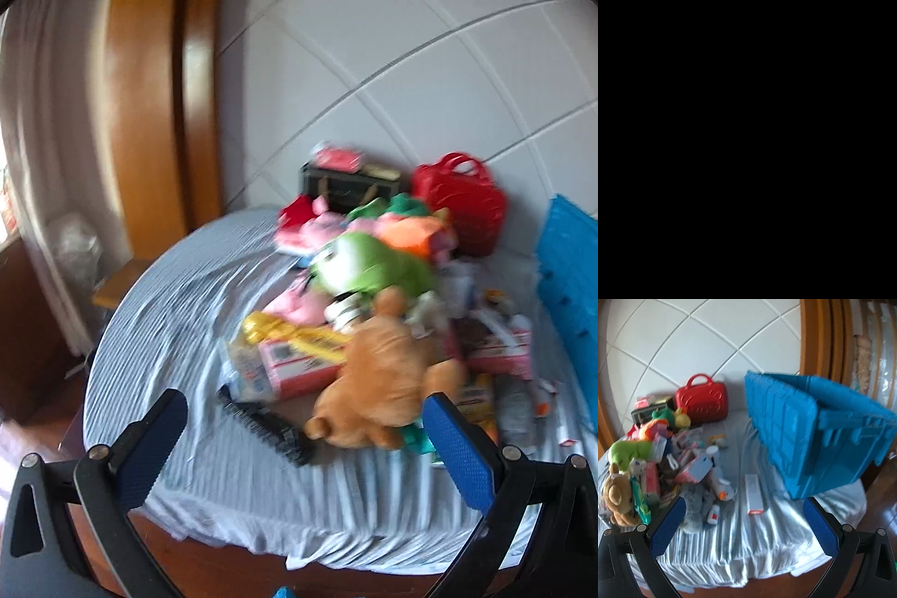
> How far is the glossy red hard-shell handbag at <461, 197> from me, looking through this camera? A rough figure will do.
Roughly 65cm.
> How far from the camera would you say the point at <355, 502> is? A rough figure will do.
The point at <355, 502> sits about 27cm away.
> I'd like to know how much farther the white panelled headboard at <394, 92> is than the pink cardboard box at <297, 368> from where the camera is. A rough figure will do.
Around 28cm deeper.
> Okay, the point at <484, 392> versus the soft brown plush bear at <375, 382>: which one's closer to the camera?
The closer one is the soft brown plush bear at <375, 382>.
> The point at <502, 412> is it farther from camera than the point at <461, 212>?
No.
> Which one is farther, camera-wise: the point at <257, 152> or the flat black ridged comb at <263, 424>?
I'd go with the point at <257, 152>.
